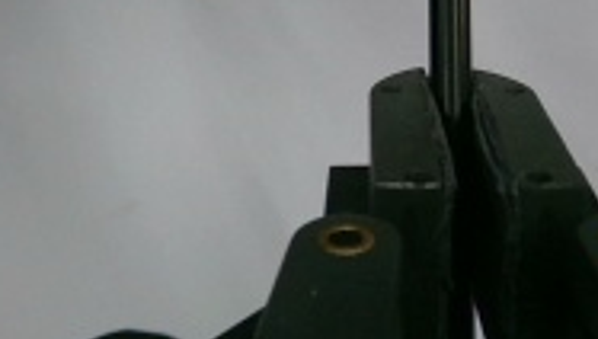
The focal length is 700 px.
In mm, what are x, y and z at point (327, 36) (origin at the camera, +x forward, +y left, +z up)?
(222, -9, 43)

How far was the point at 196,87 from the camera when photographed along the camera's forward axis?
8.40 inches

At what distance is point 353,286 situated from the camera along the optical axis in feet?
0.214

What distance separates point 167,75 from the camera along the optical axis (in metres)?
0.216

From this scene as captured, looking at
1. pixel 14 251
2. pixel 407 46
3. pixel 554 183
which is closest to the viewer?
pixel 554 183

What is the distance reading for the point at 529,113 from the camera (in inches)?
3.51

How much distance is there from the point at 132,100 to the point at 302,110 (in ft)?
0.164

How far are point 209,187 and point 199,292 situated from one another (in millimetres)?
29

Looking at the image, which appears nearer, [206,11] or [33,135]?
[33,135]

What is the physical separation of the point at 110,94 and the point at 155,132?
0.78 inches

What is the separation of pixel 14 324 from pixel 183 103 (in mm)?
72

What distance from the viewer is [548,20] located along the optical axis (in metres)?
0.222

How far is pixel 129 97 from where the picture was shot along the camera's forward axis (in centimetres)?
21.2

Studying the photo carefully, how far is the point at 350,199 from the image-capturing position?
8.8cm

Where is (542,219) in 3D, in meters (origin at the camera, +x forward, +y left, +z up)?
(0.073, -0.026, -0.005)

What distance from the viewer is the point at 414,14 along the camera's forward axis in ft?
0.738

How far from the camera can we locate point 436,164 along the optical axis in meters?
0.079

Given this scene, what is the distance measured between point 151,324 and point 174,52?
8.4 centimetres

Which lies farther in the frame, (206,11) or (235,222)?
(206,11)

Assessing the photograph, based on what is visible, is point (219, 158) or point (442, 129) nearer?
point (442, 129)

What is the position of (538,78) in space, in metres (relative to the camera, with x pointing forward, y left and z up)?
(0.212, -0.076, 0.029)

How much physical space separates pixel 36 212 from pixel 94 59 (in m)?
0.051

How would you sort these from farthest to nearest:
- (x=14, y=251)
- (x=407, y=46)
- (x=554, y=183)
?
(x=407, y=46)
(x=14, y=251)
(x=554, y=183)
